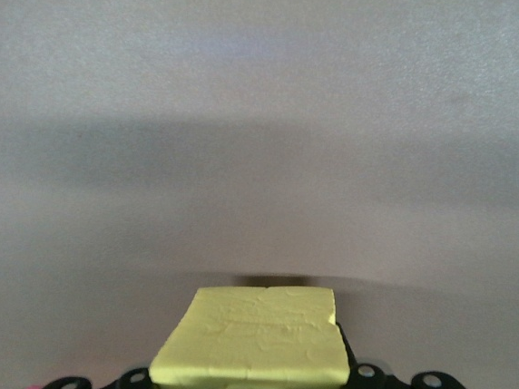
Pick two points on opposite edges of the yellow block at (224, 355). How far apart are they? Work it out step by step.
Actual size ≈ 6.2 cm
Edge pixels: (157, 355), (346, 355)
Size in pixels = 346 - 157 = 189 px
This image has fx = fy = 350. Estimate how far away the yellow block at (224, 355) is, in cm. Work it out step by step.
Depth = focal length · actual size / size in pixels = 350 · 6.2 / 189 = 11.5 cm
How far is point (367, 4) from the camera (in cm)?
14.2
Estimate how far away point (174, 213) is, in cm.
17.3
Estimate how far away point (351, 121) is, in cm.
15.5
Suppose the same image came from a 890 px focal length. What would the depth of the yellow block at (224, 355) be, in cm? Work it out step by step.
Depth = focal length · actual size / size in pixels = 890 · 6.2 / 189 = 29.2 cm
